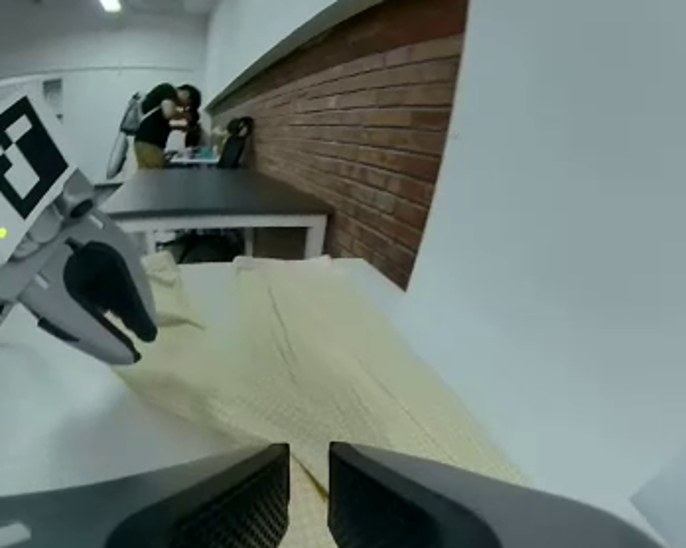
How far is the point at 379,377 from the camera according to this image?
0.296 m

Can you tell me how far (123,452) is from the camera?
0.536ft

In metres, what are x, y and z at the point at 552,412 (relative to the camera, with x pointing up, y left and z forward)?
(-0.148, -0.235, 0.274)

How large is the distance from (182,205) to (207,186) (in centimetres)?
40.3

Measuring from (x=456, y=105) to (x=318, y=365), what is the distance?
38.8 centimetres

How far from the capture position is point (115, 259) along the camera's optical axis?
0.624 ft

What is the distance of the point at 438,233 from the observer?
1.413 feet

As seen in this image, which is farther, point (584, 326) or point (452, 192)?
point (452, 192)

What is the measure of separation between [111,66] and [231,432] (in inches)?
222.01

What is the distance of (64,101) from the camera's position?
3.101m

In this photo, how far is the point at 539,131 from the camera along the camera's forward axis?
28.2 cm

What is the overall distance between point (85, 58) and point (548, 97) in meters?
5.809

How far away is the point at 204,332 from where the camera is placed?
31.1cm

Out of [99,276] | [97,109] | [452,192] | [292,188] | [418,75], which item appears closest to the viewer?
[99,276]

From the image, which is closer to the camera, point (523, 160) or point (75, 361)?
point (75, 361)

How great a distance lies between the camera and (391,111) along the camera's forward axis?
78.0cm

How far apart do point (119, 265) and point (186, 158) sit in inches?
109.87

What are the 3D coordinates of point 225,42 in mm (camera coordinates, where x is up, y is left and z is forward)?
(2123, 1004, 2205)

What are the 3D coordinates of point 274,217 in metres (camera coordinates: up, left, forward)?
(0.197, 0.233, 1.005)

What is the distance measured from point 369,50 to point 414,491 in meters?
1.068

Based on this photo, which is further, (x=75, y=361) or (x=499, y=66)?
(x=499, y=66)

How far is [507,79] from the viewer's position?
303 millimetres

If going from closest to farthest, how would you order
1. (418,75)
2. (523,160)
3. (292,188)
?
1. (523,160)
2. (418,75)
3. (292,188)
